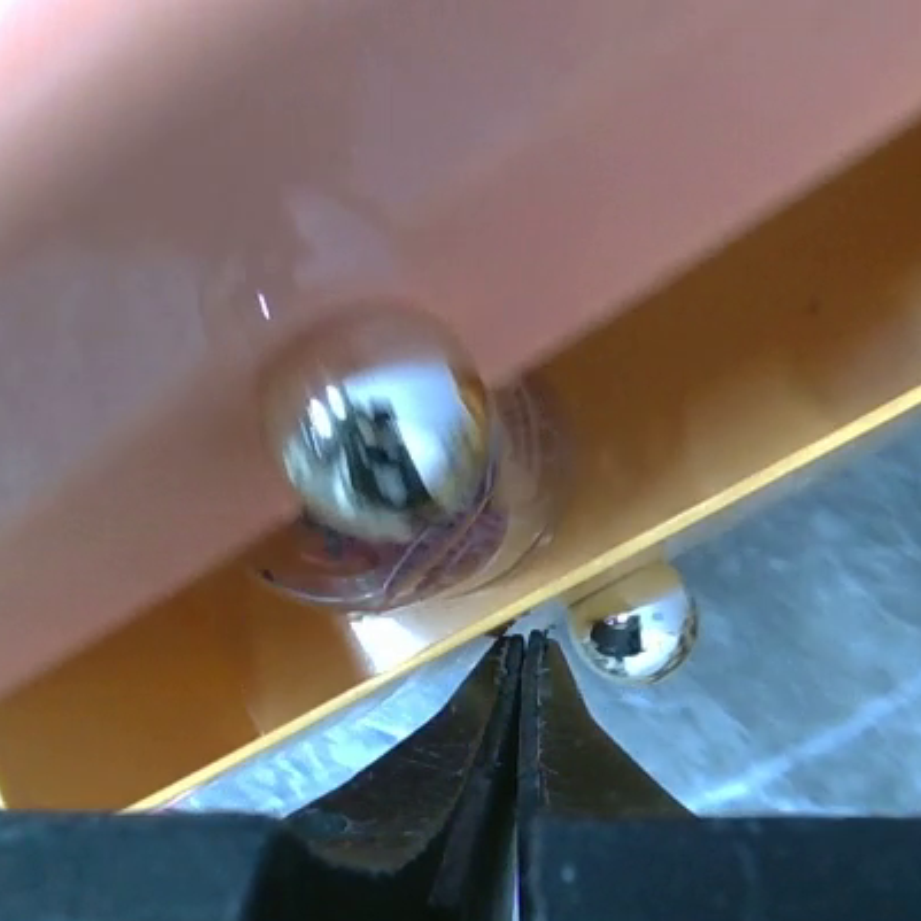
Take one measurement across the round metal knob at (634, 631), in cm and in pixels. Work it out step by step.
Physical span ≈ 2.9 cm
Edges: (585, 657), (693, 601)
Span in the image = √((693 - 585)² + (657 - 601)²) = 122 px
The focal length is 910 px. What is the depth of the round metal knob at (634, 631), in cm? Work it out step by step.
Distance from the camera = focal length · physical span / span in the image = 910 · 2.9 / 122 = 21.6 cm
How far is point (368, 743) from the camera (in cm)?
32.5
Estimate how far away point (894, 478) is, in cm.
27.8
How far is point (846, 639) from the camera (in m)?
0.284
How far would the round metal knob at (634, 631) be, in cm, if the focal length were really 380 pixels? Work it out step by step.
Distance from the camera = focal length · physical span / span in the image = 380 · 2.9 / 122 = 9.0 cm
